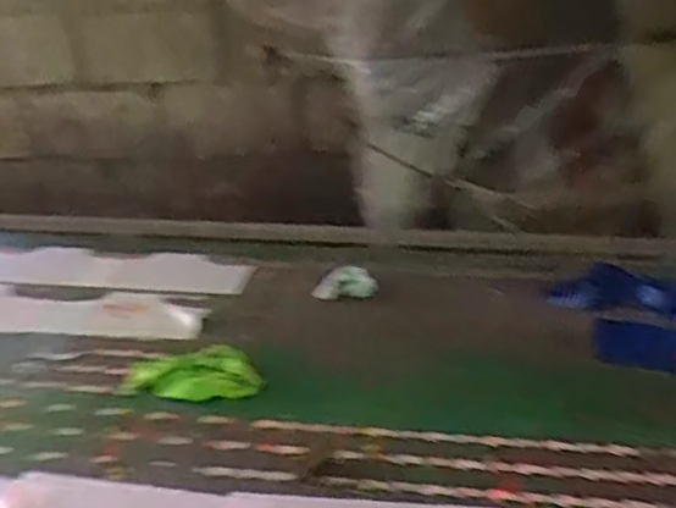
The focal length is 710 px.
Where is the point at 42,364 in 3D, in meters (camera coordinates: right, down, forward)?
(-0.491, 0.183, 1.186)

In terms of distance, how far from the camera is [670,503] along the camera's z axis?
83.0 cm

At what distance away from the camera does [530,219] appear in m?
2.016

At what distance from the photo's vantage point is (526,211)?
6.623 ft

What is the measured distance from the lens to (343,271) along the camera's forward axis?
1377 millimetres

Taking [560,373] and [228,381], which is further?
[560,373]

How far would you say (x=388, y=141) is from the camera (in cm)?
192.6

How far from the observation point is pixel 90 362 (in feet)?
3.939

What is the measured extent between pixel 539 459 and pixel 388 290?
0.505 meters

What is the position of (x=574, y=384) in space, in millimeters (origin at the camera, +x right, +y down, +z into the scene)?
(395, 217, 1195)

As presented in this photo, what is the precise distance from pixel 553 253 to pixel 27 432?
1.133 meters

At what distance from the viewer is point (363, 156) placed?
2005mm

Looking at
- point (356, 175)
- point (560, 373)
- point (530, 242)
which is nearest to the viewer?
point (560, 373)

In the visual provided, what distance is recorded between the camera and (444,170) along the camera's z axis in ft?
6.144

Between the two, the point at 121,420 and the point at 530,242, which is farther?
the point at 530,242

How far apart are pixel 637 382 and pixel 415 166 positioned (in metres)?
0.942

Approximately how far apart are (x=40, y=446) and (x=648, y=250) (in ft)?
3.990

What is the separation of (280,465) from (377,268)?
1.713ft

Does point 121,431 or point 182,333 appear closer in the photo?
point 121,431

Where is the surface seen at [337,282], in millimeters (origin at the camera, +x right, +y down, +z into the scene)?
(-1, 55, 1383)

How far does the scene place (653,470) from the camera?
876 millimetres

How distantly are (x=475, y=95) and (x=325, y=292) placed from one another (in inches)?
34.73

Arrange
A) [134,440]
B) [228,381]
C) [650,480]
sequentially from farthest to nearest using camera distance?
[228,381] → [134,440] → [650,480]
